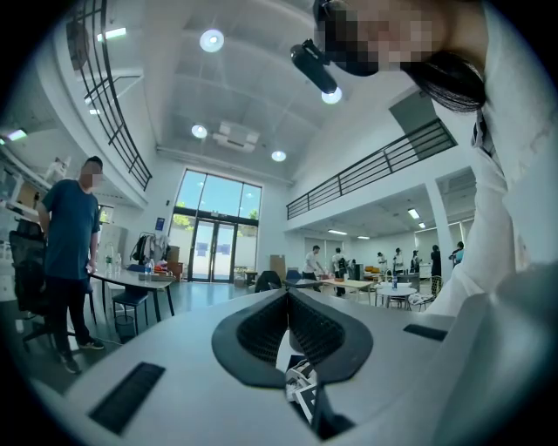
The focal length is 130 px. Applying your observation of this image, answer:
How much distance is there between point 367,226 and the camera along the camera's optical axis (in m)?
4.296

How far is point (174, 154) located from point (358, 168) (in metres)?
5.815

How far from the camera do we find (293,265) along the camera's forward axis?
5.014 m

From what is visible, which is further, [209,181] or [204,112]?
[209,181]

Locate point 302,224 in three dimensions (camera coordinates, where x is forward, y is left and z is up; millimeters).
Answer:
(4562, -684, -24)

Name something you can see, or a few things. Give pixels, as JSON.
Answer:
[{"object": "person", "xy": [67, 234]}]

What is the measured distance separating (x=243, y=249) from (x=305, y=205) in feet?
8.959

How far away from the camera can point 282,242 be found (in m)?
5.053

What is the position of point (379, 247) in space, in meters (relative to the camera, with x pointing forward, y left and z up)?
(5.244, -4.431, -1.118)

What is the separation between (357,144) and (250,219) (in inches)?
168.63

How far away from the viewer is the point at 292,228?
503.8 centimetres

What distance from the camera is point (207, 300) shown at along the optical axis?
2388 millimetres

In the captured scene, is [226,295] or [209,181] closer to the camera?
[226,295]

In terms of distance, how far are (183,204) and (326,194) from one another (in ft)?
15.451

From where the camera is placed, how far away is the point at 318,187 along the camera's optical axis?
4.262 meters

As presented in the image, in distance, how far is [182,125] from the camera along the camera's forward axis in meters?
3.239

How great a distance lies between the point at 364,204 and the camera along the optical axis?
2.839m

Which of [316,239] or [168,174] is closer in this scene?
[168,174]
